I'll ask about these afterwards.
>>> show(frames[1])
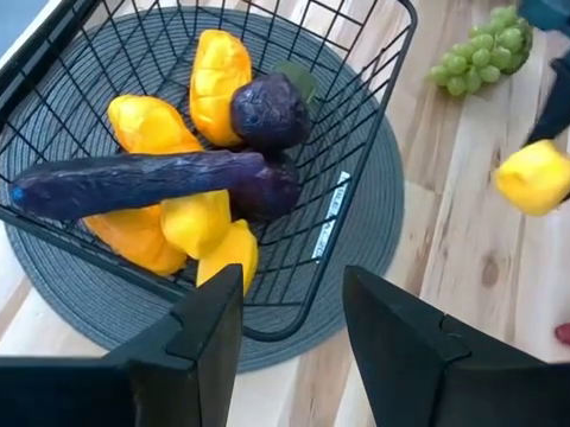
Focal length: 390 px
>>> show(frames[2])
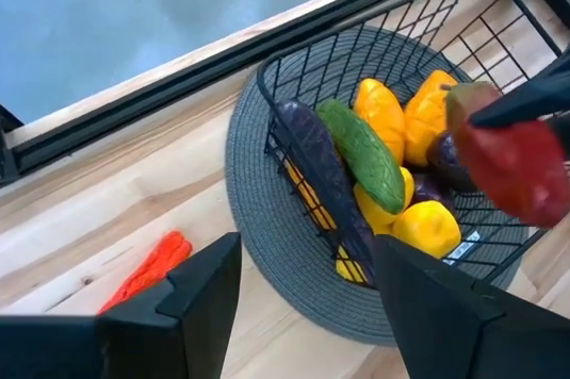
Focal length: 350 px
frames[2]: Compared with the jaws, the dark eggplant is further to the right in the image.
